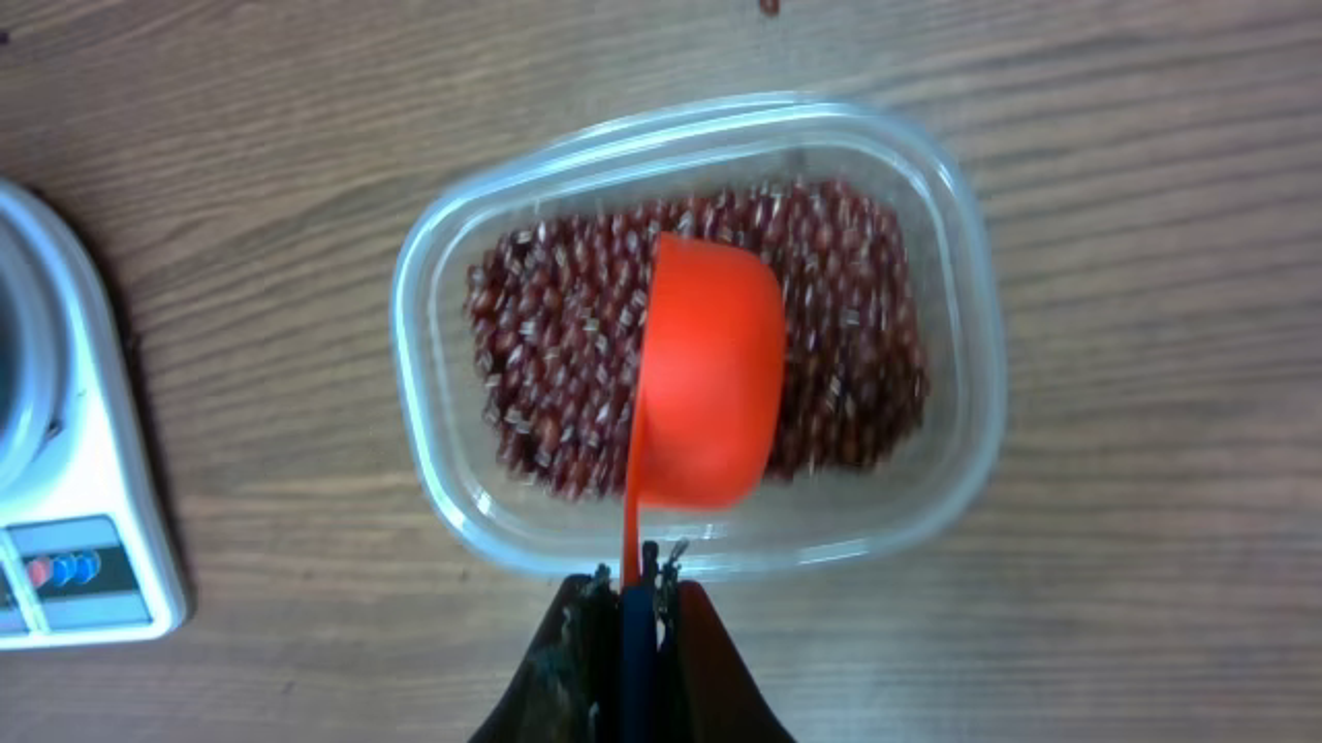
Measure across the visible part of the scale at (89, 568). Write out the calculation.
True span ≈ 17.3 cm
Edges: (93, 267), (93, 642)
Span in pixels = 642 - 267 = 375 px
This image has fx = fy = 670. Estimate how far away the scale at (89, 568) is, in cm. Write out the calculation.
Distance = focal length × true span / span in pixels = 670 × 17.3 / 375 = 30.9 cm
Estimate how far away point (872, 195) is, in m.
0.20
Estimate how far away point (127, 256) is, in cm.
29.8
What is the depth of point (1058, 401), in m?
0.22
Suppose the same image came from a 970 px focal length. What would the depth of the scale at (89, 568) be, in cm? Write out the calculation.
Distance = focal length × true span / span in pixels = 970 × 17.3 / 375 = 44.7 cm
